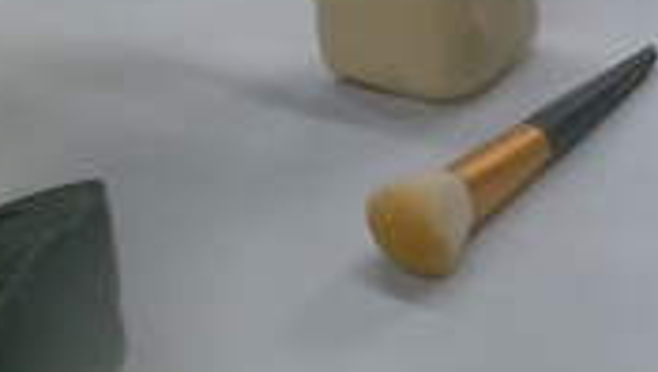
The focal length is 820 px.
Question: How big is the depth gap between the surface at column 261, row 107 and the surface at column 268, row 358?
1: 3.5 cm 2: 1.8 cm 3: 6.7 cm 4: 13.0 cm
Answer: 4: 13.0 cm

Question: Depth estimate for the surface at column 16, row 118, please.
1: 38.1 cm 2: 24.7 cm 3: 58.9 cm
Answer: 1: 38.1 cm

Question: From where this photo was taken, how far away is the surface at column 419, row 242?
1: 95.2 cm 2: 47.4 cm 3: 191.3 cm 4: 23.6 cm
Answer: 4: 23.6 cm

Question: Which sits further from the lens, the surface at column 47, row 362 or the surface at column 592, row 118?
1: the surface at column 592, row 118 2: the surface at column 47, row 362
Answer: 1: the surface at column 592, row 118

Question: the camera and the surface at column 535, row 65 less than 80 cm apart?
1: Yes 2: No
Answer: 1: Yes

